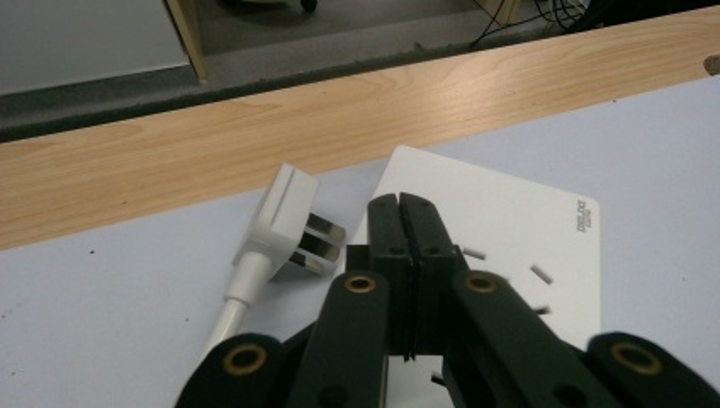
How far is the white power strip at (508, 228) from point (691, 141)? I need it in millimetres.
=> 151 millimetres
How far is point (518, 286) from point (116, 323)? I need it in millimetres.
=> 147 millimetres
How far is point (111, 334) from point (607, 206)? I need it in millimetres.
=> 220 millimetres
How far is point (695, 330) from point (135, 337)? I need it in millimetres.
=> 212 millimetres
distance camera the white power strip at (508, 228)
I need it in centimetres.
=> The depth is 13.6 centimetres.
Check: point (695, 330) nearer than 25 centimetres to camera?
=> yep
